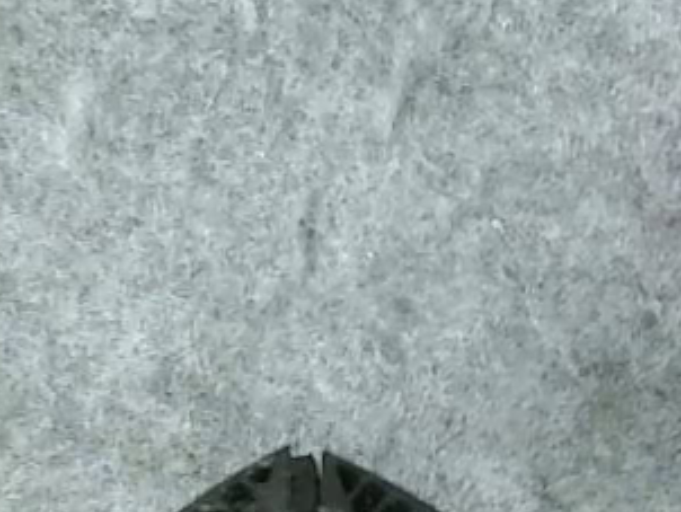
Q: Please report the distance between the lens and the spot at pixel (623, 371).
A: 207mm
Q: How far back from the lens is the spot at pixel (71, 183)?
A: 197mm
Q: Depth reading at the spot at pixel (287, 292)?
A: 201mm
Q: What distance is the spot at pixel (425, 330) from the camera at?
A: 203mm
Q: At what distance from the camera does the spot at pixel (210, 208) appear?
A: 199mm
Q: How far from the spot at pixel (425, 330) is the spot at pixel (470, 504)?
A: 37mm
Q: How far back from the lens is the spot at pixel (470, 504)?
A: 205mm
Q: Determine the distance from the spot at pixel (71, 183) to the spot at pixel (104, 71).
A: 22mm
